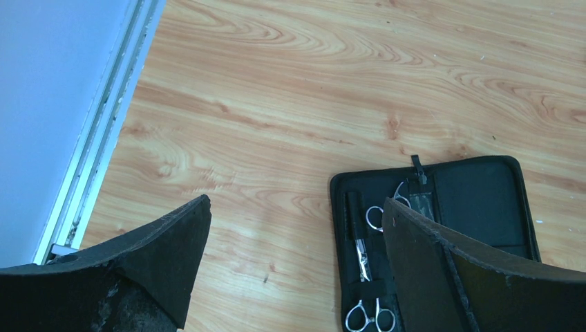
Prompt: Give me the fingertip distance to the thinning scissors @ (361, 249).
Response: The gap from the gripper tips to the thinning scissors @ (361, 249) is around 20.8 centimeters.

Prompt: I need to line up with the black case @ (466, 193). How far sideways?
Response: The left/right displacement of the black case relative to the tool tip is 19.3 centimeters right.

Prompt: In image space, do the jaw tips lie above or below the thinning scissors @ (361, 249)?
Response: The jaw tips appear above the thinning scissors @ (361, 249) in the photo.

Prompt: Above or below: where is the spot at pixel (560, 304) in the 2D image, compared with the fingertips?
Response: The spot at pixel (560, 304) appears below the fingertips in the 2D image.

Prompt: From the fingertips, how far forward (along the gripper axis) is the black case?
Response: The approach depth from the fingertips to the black case is about 11.1 centimeters.

